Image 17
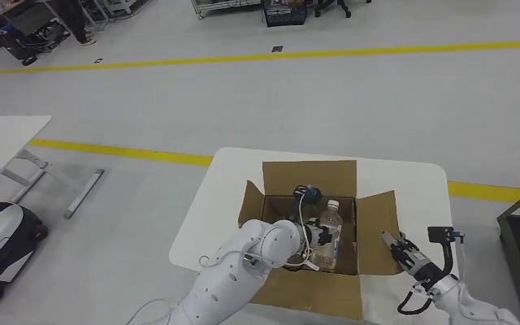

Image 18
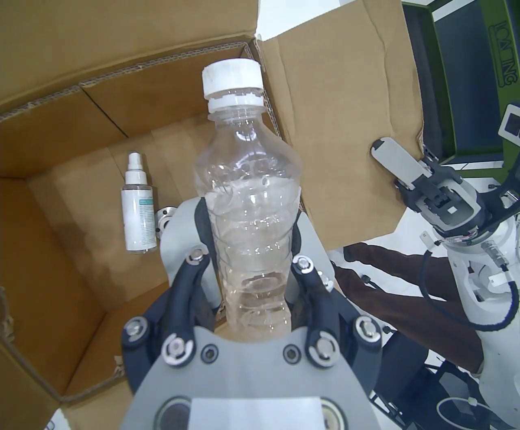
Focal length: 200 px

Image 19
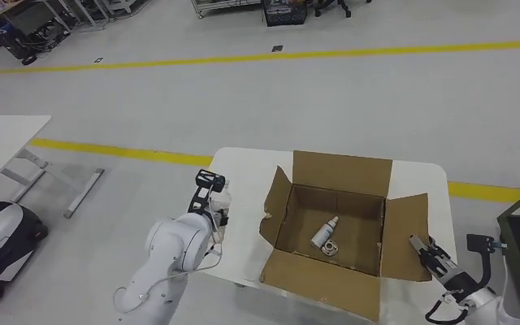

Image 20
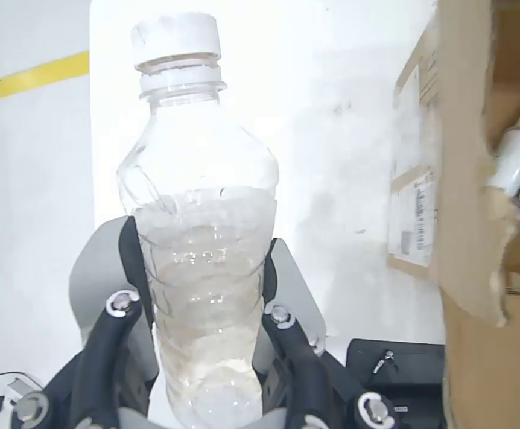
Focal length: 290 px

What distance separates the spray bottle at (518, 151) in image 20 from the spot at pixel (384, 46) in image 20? About 20.5 centimetres.
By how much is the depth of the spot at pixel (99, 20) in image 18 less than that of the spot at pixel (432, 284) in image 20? 29.2 centimetres.
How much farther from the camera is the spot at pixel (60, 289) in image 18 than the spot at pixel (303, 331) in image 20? 13.9 centimetres.
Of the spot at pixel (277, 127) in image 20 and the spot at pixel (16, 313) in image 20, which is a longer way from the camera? The spot at pixel (16, 313) in image 20.
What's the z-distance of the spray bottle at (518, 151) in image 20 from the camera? About 36.1 centimetres.
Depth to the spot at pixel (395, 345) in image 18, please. About 98.8 centimetres.
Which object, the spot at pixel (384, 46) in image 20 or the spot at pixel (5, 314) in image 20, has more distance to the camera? The spot at pixel (5, 314) in image 20.
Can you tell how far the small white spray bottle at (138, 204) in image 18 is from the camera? About 24.4 centimetres.
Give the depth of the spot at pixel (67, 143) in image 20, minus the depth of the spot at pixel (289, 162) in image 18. 108.0 centimetres.
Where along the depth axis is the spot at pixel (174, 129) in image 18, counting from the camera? About 29.4 centimetres.
